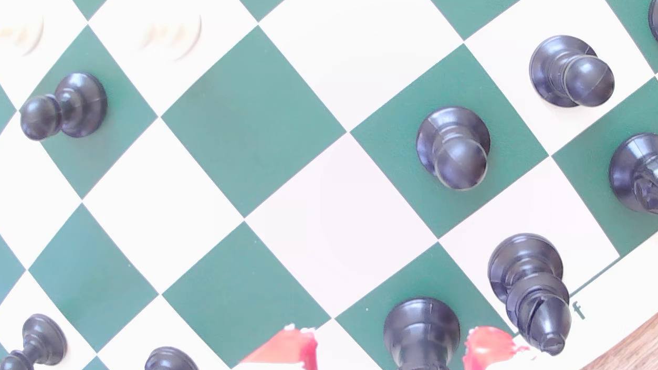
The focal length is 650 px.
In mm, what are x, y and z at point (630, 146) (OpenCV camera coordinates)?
(75, -10, 149)

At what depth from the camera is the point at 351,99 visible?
0.160 m

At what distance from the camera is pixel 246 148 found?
167mm

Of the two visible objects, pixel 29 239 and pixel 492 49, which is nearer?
pixel 492 49

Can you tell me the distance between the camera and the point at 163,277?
18.0 cm

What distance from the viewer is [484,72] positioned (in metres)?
0.154

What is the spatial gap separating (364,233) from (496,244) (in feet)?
0.114

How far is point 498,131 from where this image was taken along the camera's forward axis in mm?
158

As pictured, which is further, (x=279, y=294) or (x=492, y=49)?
(x=279, y=294)

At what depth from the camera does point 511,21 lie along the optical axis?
0.150 metres

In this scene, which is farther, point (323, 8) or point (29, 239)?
point (29, 239)

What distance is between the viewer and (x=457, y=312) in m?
0.172

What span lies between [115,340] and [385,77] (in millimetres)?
115

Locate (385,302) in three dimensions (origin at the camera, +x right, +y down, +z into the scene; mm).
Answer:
(15, 32, 173)

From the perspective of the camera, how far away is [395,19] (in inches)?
6.06

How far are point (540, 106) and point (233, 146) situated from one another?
0.079m

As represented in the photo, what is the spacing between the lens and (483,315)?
0.561 feet

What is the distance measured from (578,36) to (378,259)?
0.256 feet

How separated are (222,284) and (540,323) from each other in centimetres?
8.8

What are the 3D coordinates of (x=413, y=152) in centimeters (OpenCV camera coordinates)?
(2.1, -0.8, 16.2)

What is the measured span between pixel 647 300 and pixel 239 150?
0.395 feet
